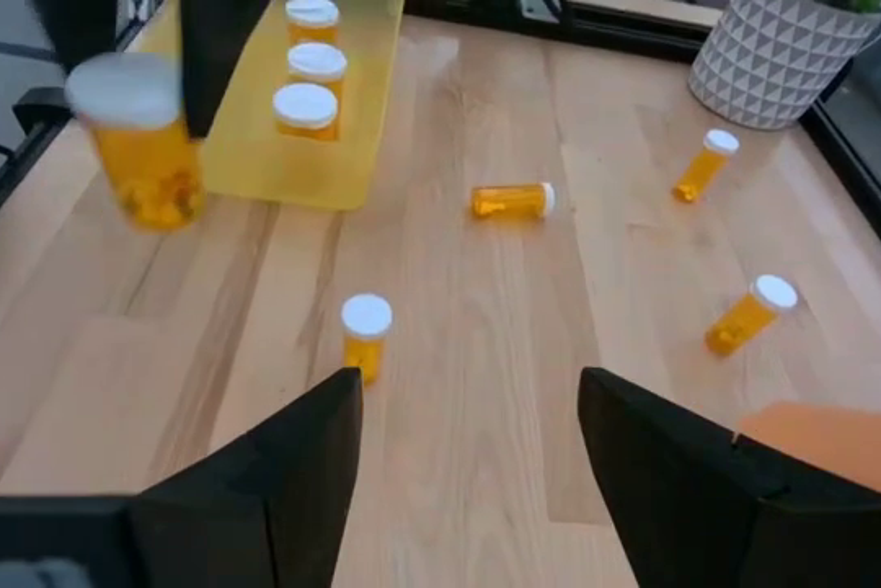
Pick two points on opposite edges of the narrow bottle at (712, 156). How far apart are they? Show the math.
Real size ≈ 6.5 cm
Endpoints: (685, 202), (727, 132)
Size in pixels = √((727 − 685)² + (202 − 132)²) = 82 px
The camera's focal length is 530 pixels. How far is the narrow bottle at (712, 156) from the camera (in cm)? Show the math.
Distance from the camera = focal length × real size / size in pixels = 530 × 6.5 / 82 = 42.0 cm
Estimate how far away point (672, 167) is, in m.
0.50
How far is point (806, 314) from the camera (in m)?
0.41
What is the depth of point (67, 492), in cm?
25.8
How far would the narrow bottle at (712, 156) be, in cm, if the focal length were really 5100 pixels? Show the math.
Distance from the camera = focal length × real size / size in pixels = 5100 × 6.5 / 82 = 404.3 cm
